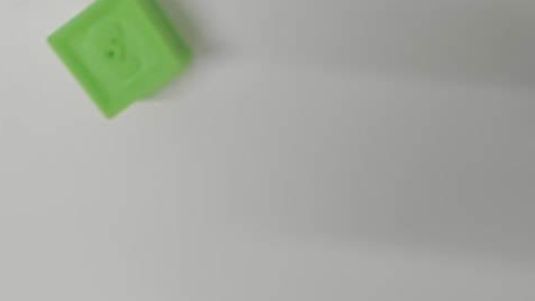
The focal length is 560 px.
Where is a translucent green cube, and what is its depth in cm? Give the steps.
Position in the image: (120, 46)
Opposite edges: (91, 6), (155, 91)
Size in pixels = √((155 − 91)² + (91 − 6)²) = 106 px
Physical size ≈ 5.7 cm
Depth = focal length × physical size / size in pixels = 560 × 5.7 / 106 = 30.1 cm
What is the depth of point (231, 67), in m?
0.368
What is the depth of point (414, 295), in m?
0.416
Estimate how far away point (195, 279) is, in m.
0.420
